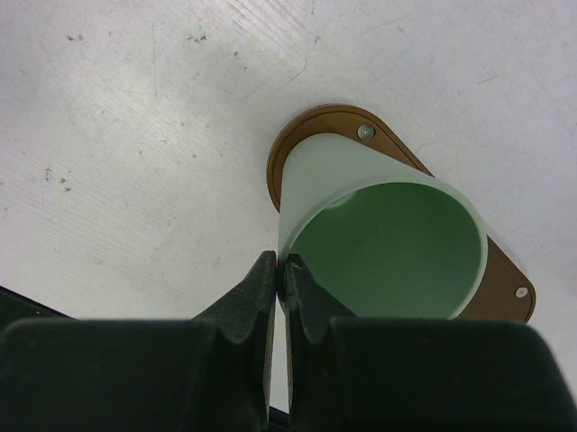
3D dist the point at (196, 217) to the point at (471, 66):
24.2 centimetres
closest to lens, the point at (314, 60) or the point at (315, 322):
the point at (315, 322)
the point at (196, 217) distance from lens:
29.2 centimetres
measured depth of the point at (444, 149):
28.8 centimetres
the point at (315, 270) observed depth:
19.9 centimetres
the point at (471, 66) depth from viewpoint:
26.2 centimetres
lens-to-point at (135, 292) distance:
31.9 centimetres
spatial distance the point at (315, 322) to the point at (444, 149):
25.8 centimetres
